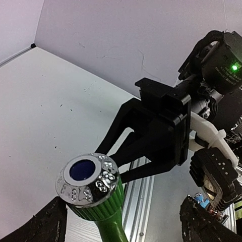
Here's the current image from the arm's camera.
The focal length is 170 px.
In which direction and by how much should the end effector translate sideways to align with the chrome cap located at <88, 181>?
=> 20 millimetres left
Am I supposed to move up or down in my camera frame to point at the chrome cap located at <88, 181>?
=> up
